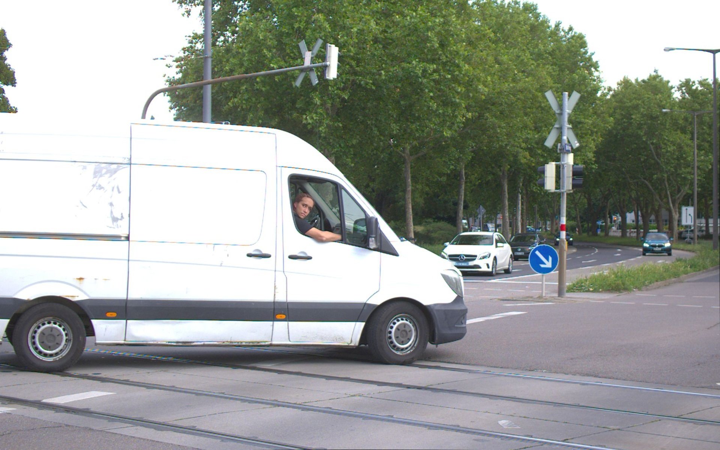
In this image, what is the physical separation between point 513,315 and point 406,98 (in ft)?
103

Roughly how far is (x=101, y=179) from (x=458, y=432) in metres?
5.11

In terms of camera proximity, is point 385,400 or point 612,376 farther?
point 612,376

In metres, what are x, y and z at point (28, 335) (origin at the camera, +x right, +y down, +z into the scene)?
(-3.22, 1.12, 12.58)

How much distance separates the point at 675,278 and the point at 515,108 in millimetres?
27672

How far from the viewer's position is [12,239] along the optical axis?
41.1 ft

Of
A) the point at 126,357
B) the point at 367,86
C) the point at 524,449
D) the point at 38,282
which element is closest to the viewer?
the point at 524,449

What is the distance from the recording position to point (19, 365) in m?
12.6

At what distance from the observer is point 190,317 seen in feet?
42.8

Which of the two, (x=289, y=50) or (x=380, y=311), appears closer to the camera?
(x=380, y=311)

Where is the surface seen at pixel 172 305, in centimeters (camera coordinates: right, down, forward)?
(-186, 85, 1295)

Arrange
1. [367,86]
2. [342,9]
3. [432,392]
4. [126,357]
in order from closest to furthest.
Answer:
[432,392] → [126,357] → [342,9] → [367,86]

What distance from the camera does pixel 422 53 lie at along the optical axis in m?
45.8

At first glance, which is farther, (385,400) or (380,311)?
(380,311)

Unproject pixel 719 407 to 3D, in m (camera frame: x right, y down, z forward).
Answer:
(3.06, 1.58, 10.88)

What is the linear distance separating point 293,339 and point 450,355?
2.19 meters

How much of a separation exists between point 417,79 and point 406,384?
120 feet

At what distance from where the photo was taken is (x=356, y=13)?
4588cm

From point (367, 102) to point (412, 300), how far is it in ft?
126

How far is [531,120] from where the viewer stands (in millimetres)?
70725

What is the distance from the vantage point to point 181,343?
1306 centimetres

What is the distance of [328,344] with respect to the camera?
13465 millimetres

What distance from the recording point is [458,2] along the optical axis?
50888 mm
